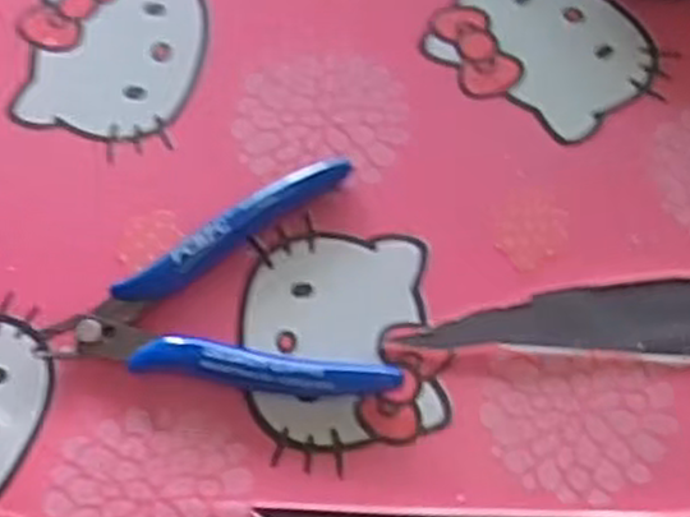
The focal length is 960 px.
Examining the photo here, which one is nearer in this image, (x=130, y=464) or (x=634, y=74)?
(x=130, y=464)

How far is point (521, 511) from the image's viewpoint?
323mm

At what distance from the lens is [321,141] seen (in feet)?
1.223

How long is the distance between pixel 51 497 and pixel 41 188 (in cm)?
11.5

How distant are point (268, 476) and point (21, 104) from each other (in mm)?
176

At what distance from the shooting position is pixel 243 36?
0.389m

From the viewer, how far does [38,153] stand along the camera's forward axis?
0.377 m

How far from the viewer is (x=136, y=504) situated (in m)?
0.331

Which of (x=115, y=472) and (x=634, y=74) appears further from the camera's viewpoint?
(x=634, y=74)

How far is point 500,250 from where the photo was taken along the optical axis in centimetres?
35.4

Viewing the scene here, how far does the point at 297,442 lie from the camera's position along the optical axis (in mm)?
335

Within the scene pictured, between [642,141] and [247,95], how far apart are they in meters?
0.155

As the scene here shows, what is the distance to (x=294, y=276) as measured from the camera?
0.355 m

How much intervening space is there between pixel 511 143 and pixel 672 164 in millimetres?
62

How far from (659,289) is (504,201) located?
66 millimetres

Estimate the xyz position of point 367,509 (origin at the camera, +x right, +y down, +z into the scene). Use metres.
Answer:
(0.008, 0.085, 0.328)

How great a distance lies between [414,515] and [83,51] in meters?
0.222

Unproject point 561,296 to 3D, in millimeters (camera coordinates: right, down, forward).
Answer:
(80, 14, 348)

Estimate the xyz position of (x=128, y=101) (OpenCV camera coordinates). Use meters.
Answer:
(-0.084, -0.062, 0.382)

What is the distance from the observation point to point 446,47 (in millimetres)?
383
